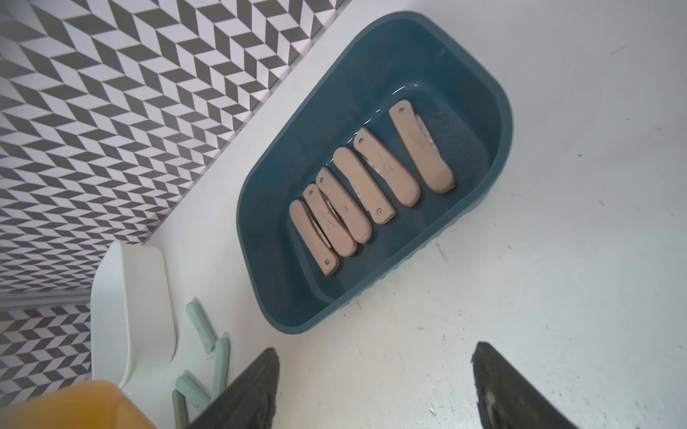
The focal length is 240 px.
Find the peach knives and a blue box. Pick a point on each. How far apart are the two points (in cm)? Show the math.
Peach knives: pixel (363, 183), depth ≈ 24.7 cm
Blue box: pixel (371, 74), depth ≈ 23.4 cm
Offset in the image plane ≈ 9.8 cm
Depth offset = 24.7 − 23.4 = 1.3 cm
Straight-line distance = √(offset in the image plane² + depth offset²) = √(9.8² + 1.3²) = 9.9 cm
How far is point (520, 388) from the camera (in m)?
0.07
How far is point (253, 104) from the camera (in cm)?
40.8
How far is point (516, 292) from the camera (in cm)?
17.6
